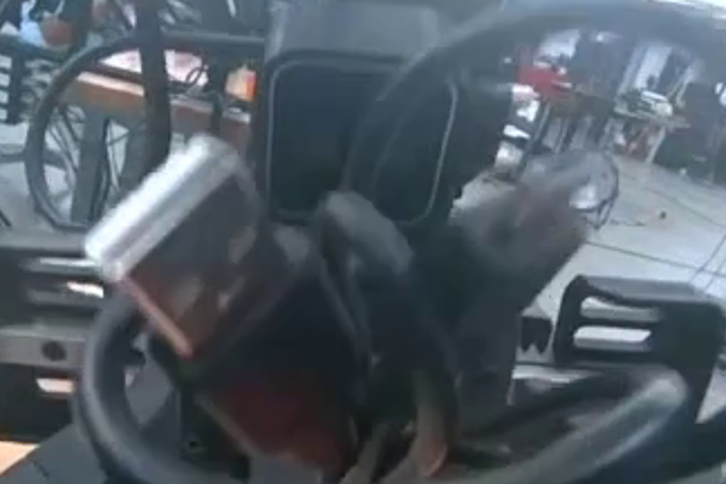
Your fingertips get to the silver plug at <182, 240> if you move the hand 23 mm to the left, 34 mm up and 18 mm back.
